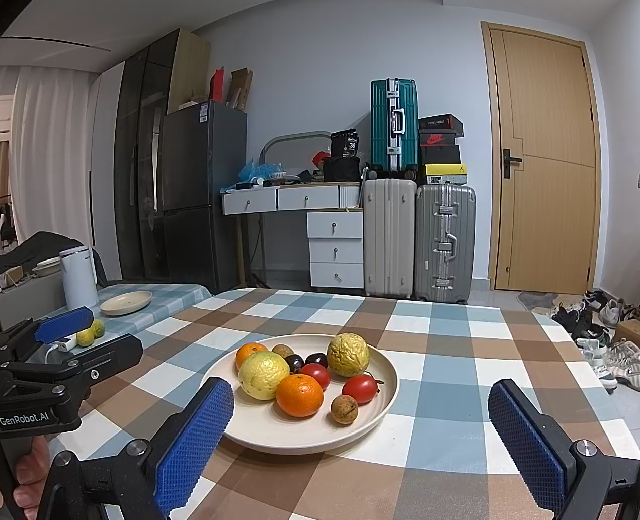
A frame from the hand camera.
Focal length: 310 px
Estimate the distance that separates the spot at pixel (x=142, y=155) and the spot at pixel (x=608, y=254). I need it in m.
4.13
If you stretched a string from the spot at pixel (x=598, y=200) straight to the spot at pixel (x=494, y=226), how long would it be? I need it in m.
1.04
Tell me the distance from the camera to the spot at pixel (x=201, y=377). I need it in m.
0.35
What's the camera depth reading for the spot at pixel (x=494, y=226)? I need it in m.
2.13
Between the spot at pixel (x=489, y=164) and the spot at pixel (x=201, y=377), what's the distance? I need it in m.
2.40
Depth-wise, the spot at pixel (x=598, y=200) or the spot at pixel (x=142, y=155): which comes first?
spot at pixel (x=598, y=200)
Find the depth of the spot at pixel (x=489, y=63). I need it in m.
1.88
